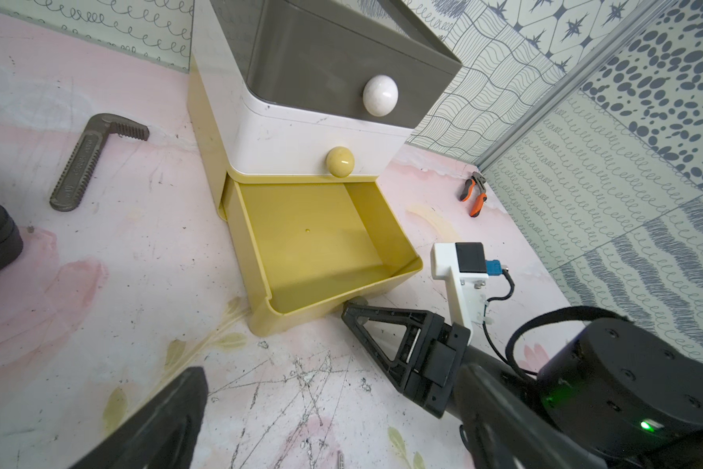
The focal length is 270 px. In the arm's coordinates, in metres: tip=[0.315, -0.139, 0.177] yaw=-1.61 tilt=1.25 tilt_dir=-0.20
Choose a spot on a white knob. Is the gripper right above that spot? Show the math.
White knob: at (380, 92)
Where the gripper would land: (243, 439)
Offset right in the picture ≈ 0.028 m
Offset up in the picture ≈ 0.190 m
Picture right, in the arm's axes = (cos(yaw), sin(yaw)) = (cos(-1.61), sin(-1.61)) = (-0.039, -0.999)
Picture up, in the arm's axes = (-sin(yaw), cos(yaw)) = (0.999, -0.039)
Move = offset right * picture right + offset up * picture up = 0.028 * (-0.039, -0.999) + 0.190 * (0.999, -0.039) = (0.189, -0.035) m
New position = tip + move = (0.315, -0.139) + (0.189, -0.035) = (0.504, -0.174) m
Length of the move = sqrt(0.189^2 + (-0.035)^2) = 0.192 m
Lined up (within 0.02 m)? 0.192 >= 0.02, so no
